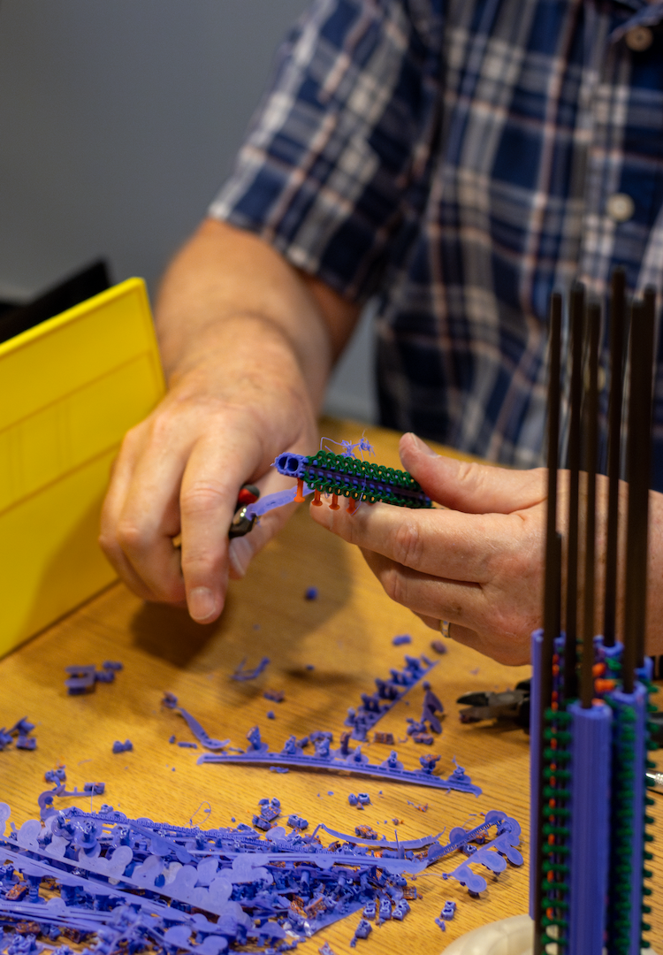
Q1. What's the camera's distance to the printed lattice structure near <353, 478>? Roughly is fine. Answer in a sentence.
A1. Measured from the camera, the printed lattice structure near <353, 478> is 27 in away.

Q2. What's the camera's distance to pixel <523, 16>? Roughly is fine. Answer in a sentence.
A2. Measured from the camera, pixel <523, 16> is 40 in away.

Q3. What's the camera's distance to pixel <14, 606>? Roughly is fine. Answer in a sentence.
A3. Measured from the camera, pixel <14, 606> is 32 in away.

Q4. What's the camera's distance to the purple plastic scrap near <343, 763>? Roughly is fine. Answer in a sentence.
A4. Measured from the camera, the purple plastic scrap near <343, 763> is 29 in away.

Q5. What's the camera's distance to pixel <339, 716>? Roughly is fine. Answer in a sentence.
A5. Measured from the camera, pixel <339, 716> is 30 in away.

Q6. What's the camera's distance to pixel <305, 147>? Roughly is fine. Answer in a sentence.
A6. Measured from the camera, pixel <305, 147> is 43 in away.

